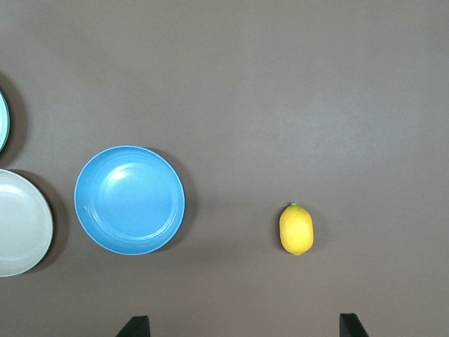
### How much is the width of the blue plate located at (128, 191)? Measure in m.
0.200

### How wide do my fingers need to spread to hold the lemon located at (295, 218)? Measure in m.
0.057

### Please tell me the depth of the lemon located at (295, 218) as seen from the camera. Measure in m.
0.555

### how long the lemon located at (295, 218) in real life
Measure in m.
0.092

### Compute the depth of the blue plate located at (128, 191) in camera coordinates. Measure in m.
0.597

